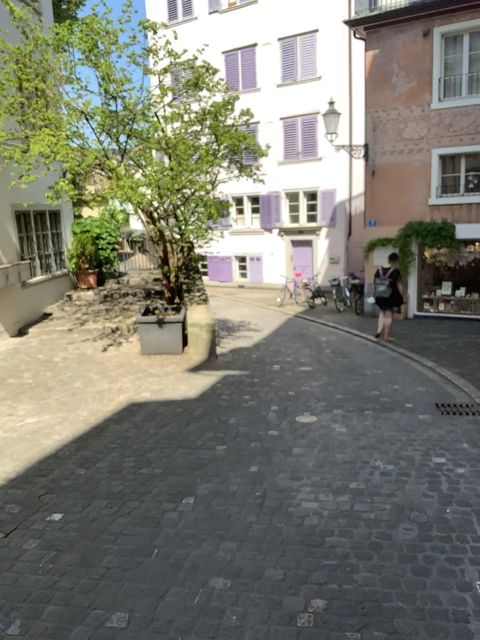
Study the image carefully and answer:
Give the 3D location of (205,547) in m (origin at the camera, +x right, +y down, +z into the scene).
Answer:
(-0.18, 1.17, 2.76)

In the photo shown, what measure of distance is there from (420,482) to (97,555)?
1.99 metres

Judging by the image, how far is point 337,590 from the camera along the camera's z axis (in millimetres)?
2354

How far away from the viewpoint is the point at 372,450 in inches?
158

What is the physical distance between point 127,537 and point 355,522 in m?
1.23

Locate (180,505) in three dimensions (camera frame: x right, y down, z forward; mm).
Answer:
(-367, 1124, 3244)

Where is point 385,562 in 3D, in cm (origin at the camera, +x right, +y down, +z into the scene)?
(68, 116, 255)

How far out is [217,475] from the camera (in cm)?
367

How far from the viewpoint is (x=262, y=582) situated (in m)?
2.44

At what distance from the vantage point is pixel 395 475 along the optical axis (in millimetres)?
3551

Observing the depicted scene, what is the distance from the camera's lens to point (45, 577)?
2557 millimetres

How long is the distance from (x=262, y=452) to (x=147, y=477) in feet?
2.92

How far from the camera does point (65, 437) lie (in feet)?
15.0

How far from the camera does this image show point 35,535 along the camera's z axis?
9.75 ft

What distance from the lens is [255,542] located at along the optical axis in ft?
9.14
